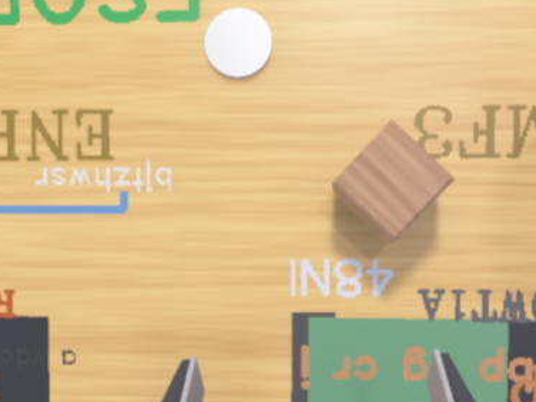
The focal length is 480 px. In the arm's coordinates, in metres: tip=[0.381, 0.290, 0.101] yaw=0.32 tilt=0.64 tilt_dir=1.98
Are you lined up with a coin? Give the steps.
Coin: at (238, 43)
Spot straight below the gripper: (326, 327)
Offset right in the image ≈ -0.030 m
Offset up in the image ≈ 0.106 m
Image right, in the arm's axes = (cos(yaw), sin(yaw)) = (cos(0.32), sin(0.32)) = (0.949, 0.315)
Image up, in the arm's axes = (-sin(yaw), cos(yaw)) = (-0.315, 0.949)
Move = offset right × image right + offset up × image up = -0.030 × (0.949, 0.315) + 0.106 × (-0.315, 0.949) = (-0.062, 0.091) m
Target = tip + move = (0.381, 0.290) + (-0.062, 0.091) = (0.319, 0.381) m
Distance to move = √((-0.062)² + 0.091²) = 0.110 m
Lined up (within 0.02 m)? 0.110 ≥ 0.02, so no
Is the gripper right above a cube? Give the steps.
Cube: at (391, 183)
Spot straight below the gripper: (326, 327)
Offset right in the image ≈ 0.023 m
Offset up in the image ≈ 0.049 m
Image right, in the arm's axes = (cos(yaw), sin(yaw)) = (cos(0.32), sin(0.32)) = (0.949, 0.315)
Image up, in the arm's axes = (-sin(yaw), cos(yaw)) = (-0.315, 0.949)
Move = offset right × image right + offset up × image up = 0.023 × (0.949, 0.315) + 0.049 × (-0.315, 0.949) = (0.006, 0.054) m
Target = tip + move = (0.381, 0.290) + (0.006, 0.054) = (0.387, 0.344) m
Distance to move = √(0.006² + 0.054²) = 0.054 m
Lined up (within 0.02 m)? 0.054 ≥ 0.02, so no
